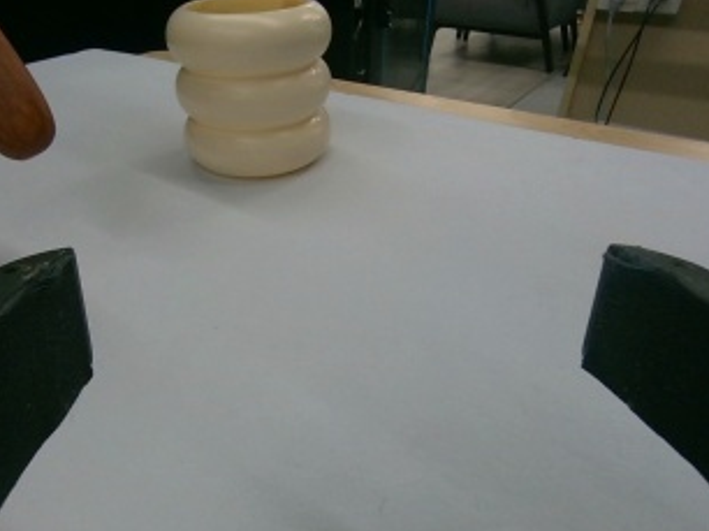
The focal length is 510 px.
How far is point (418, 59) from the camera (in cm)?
210.8
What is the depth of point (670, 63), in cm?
120.3
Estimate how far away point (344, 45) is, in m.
1.58
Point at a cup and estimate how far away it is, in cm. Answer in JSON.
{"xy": [258, 89], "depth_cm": 29.9}
